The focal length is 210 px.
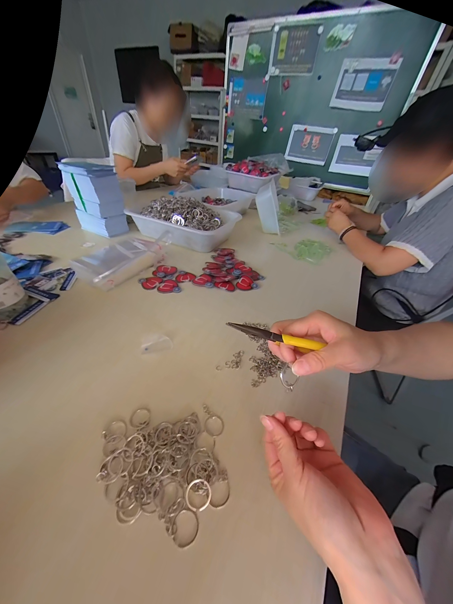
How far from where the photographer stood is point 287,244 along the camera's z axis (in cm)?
72.5

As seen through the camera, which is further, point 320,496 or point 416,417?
point 416,417

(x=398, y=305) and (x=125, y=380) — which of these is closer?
(x=125, y=380)

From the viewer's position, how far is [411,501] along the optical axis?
0.299 meters

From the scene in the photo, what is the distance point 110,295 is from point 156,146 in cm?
119.6

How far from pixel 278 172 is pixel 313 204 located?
1.228 feet

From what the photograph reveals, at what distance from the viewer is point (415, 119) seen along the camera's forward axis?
21.73 inches

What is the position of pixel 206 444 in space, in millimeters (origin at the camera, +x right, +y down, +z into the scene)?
(-23, 169, 243)

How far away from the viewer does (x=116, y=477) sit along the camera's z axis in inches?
8.27

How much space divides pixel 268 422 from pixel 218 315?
23.7 centimetres

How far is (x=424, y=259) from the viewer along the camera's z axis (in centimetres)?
58.6

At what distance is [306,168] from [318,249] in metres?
1.084

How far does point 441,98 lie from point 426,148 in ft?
0.534

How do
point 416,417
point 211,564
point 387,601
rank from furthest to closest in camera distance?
1. point 416,417
2. point 211,564
3. point 387,601

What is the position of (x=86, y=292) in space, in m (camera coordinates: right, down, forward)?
(-0.299, -0.020, 0.438)

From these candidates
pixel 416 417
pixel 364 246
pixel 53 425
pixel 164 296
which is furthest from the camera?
pixel 416 417

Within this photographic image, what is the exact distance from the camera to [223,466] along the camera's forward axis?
229 millimetres

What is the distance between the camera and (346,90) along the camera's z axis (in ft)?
4.037

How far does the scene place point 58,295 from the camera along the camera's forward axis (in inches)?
16.62

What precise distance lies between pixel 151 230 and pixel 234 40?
68.90 inches

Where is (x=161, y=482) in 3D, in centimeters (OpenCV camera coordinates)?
(-6.7, 18.6, 21.1)

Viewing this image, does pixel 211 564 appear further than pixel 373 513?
Yes

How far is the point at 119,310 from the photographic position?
15.92 inches
